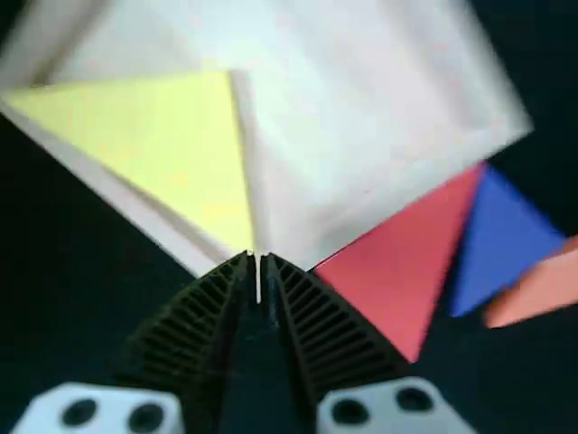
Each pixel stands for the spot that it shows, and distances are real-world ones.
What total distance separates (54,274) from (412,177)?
0.15 metres

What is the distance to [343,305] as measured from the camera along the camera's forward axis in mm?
102

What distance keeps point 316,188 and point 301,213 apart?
1.3 cm

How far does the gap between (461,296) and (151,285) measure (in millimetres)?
135

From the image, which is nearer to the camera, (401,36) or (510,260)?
(401,36)

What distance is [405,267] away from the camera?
17.3 centimetres

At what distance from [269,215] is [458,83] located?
8.2 cm

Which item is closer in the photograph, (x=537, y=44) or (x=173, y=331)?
(x=173, y=331)

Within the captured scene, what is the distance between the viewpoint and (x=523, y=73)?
13.5 centimetres

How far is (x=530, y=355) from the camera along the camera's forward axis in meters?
0.20

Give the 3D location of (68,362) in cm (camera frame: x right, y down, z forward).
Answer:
(-10.7, 7.5, 20.5)

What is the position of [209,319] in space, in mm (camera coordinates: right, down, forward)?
(-18, 27, 100)

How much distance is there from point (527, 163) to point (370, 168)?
56 millimetres

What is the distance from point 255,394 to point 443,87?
171mm

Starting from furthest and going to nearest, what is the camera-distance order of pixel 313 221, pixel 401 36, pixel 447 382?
pixel 447 382, pixel 313 221, pixel 401 36

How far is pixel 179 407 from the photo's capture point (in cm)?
7.4

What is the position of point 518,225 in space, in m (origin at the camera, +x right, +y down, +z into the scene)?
(0.091, 0.006, 0.160)

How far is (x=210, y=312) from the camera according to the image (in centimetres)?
10.4

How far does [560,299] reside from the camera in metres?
0.17

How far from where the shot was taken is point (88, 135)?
145 millimetres

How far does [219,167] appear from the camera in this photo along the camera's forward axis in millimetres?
151

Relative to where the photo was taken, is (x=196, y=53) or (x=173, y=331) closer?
(x=173, y=331)

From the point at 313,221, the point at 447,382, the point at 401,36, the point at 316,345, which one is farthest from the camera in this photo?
the point at 447,382
